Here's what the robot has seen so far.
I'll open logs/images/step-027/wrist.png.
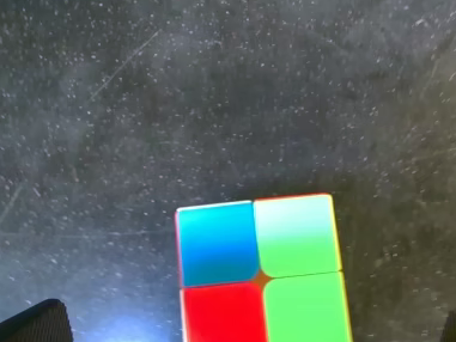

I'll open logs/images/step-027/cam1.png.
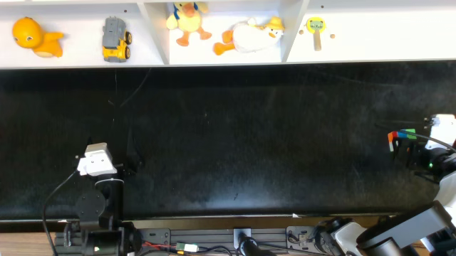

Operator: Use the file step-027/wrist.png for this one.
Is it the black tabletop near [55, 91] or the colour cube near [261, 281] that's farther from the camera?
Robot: The black tabletop
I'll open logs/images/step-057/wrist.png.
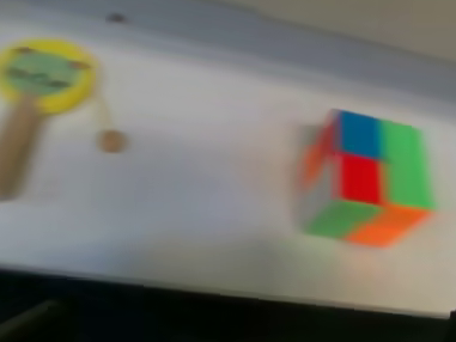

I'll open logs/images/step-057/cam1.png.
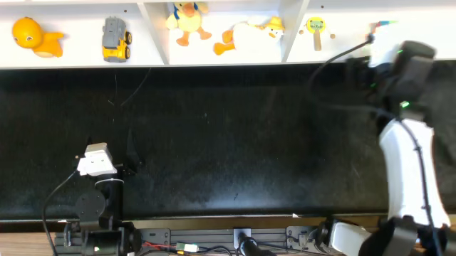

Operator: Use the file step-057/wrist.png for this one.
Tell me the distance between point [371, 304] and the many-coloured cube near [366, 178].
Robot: Approx. 70 mm
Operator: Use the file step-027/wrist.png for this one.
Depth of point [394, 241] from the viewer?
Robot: Approx. 164 mm
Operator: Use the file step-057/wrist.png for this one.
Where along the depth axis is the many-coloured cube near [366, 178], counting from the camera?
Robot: Approx. 181 mm
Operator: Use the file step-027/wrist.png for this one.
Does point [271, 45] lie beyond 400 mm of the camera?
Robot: No
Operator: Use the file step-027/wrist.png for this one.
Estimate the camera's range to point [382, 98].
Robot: Approx. 180 mm
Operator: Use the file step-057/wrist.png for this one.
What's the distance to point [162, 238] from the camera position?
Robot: Approx. 195 mm
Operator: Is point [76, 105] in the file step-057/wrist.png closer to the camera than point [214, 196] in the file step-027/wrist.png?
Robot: No
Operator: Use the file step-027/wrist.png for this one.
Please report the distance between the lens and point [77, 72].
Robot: Approx. 198 mm
